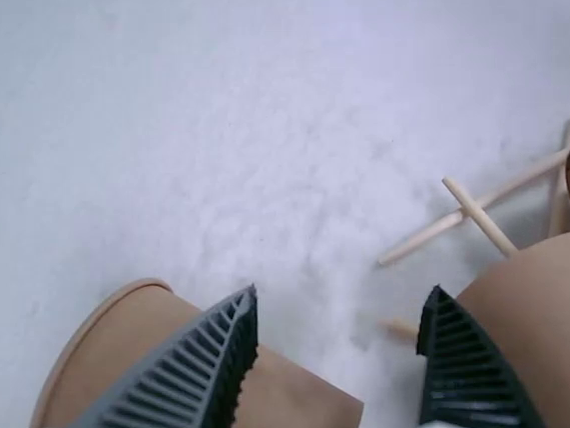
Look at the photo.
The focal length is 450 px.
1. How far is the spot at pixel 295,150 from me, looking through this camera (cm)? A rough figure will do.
21 centimeters
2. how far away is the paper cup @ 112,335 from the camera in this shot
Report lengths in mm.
125 millimeters
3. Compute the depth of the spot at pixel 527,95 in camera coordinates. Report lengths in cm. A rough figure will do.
20 centimeters
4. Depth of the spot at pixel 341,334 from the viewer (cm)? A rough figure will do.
18 centimeters
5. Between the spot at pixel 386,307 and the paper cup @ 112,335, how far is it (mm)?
102 millimeters
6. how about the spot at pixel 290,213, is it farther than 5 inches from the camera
yes
